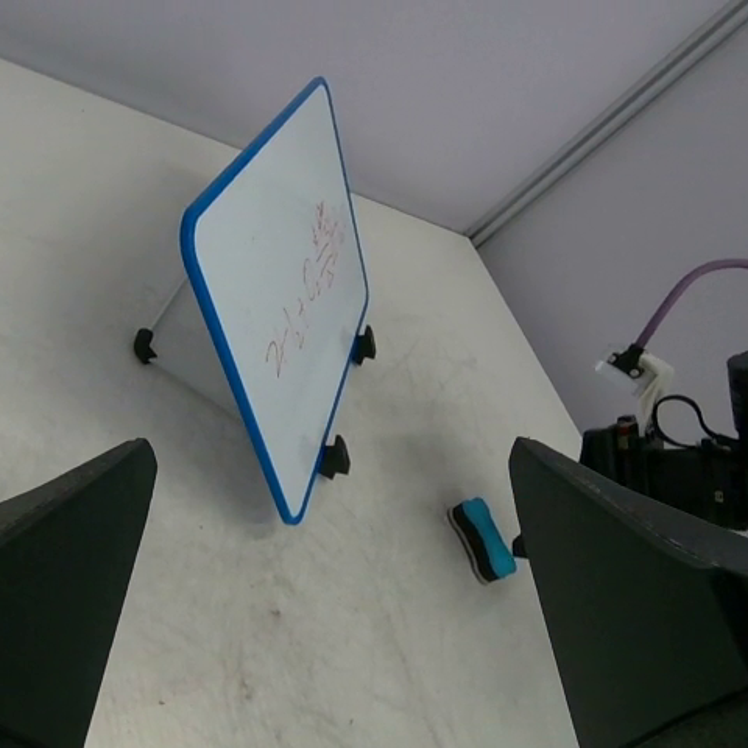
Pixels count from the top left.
**Question:** Measure the width of the small blue eraser from the image. (Unit: cm) Answer in JSON.
**Answer:** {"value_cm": 3.3}

**Question:** Camera distance of the board? (Unit: cm) Answer in JSON.
**Answer:** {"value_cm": 36.8}

**Question:** What is the longest dimension of the small blue eraser? (Unit: cm) Answer in JSON.
**Answer:** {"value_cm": 6.8}

**Question:** Distance of the board located at [273, 257] relative to the small blue eraser located at [491, 560]? (Unit: cm) Answer in JSON.
**Answer:** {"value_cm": 31.5}

